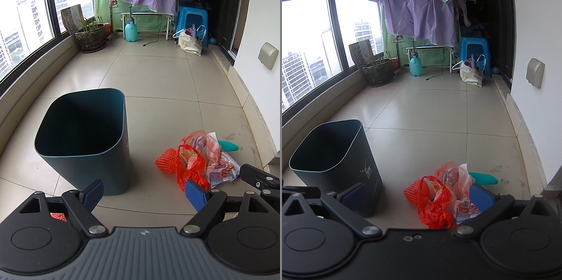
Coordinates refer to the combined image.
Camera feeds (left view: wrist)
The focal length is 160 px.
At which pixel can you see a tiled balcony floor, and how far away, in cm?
[157,71], 104.3 cm

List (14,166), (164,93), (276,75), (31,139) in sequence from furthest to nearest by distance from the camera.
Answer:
(164,93)
(31,139)
(14,166)
(276,75)

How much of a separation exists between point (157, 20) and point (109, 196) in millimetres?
1872

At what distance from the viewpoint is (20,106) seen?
2.677 feet

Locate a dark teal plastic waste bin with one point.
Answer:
(86,140)

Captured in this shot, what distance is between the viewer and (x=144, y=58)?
1185 mm

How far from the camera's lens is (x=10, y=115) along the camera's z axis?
2.434ft

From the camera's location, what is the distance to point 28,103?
88.0cm

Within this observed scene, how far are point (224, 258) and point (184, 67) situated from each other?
1227 mm

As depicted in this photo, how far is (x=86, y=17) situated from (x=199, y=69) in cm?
152.2

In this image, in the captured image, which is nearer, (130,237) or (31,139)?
(130,237)

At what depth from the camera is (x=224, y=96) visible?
2.839ft

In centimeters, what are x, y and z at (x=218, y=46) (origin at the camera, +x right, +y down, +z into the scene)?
(79.8, -97.6, 132.6)

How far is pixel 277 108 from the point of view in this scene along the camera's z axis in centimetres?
49.2

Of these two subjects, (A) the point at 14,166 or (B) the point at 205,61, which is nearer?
(A) the point at 14,166

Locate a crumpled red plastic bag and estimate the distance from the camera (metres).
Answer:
(189,170), 0.519 metres

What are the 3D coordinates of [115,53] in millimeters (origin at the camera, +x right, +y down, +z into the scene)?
(-216, -757, 1273)

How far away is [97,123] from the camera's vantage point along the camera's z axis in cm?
52.4

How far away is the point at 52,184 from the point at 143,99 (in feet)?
2.015

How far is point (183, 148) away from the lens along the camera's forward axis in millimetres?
552
